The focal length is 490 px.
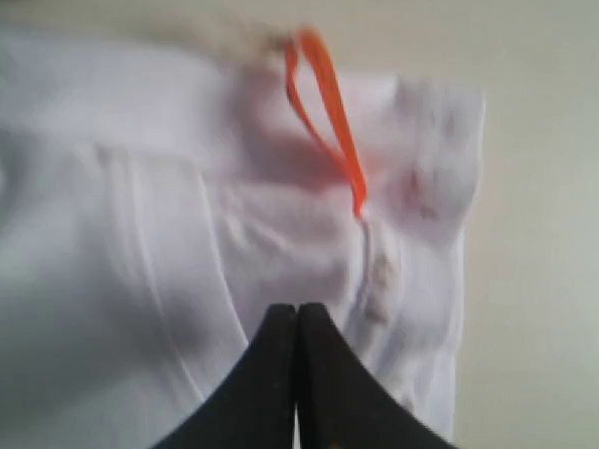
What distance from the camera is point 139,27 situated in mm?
156

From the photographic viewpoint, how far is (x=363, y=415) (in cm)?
7.4

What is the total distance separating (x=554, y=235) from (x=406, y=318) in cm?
6.7

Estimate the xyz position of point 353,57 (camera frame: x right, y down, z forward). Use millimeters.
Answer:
(19, -58, 170)

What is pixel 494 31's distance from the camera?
179 millimetres

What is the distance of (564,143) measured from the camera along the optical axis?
0.610 ft

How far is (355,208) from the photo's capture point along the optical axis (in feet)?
0.554

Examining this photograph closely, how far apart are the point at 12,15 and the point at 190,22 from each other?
53 mm

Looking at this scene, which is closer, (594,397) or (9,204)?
(9,204)

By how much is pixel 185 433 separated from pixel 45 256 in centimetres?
9.9

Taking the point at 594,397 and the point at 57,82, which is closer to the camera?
the point at 57,82

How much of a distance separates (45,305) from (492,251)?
14.9 cm

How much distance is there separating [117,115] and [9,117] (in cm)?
2.9

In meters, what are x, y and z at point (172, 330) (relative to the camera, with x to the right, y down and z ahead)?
(-0.039, 0.032, 0.154)

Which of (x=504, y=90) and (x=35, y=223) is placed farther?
(x=504, y=90)

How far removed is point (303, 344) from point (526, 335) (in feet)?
0.398

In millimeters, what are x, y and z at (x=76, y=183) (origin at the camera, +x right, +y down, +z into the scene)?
(-66, -12, 146)

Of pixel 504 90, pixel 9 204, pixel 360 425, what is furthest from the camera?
pixel 504 90

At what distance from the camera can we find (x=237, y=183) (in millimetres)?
161

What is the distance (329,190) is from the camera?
16.7 cm

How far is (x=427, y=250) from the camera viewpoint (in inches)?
6.87

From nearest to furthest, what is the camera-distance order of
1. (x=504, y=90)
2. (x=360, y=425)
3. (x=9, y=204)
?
(x=360, y=425)
(x=9, y=204)
(x=504, y=90)

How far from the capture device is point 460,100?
177 mm
